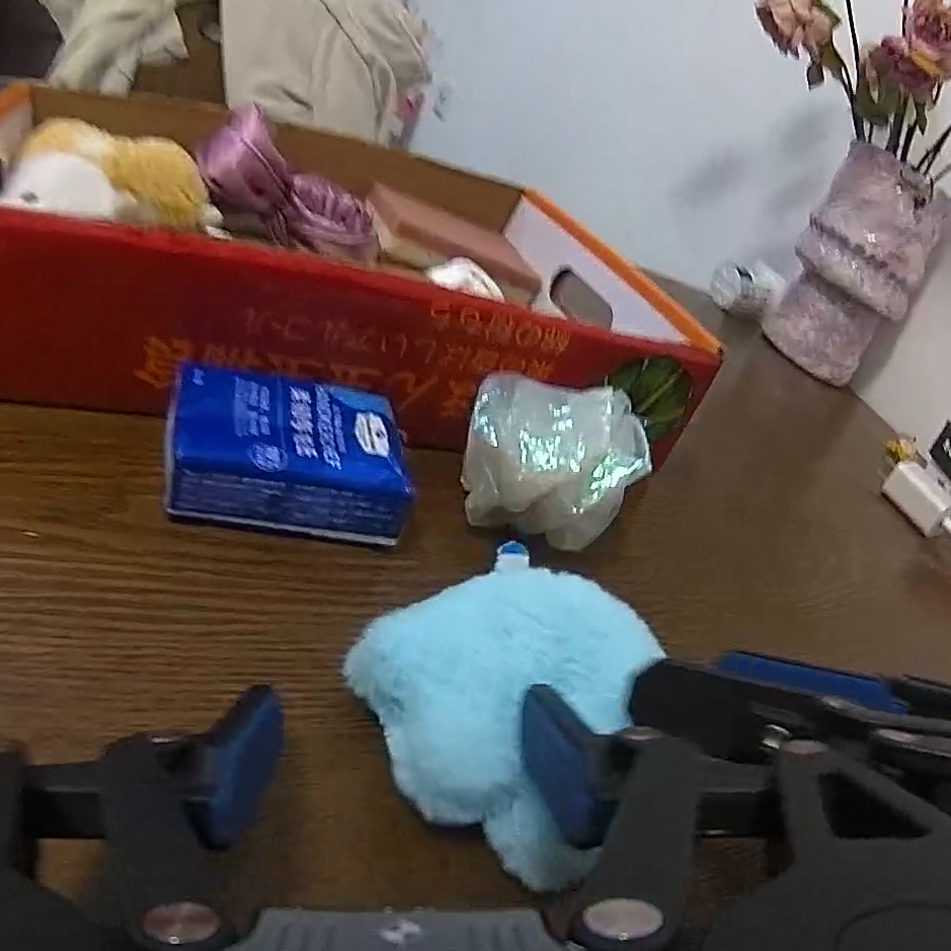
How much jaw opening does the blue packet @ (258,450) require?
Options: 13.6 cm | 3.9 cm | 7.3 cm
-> 7.3 cm
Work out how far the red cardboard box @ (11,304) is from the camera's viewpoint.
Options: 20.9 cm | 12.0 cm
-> 20.9 cm
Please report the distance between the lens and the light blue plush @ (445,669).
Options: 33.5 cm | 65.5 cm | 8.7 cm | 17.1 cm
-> 17.1 cm
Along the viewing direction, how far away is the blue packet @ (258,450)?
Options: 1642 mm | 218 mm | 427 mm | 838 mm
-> 218 mm
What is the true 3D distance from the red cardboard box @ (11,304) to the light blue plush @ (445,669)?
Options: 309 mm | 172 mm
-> 172 mm
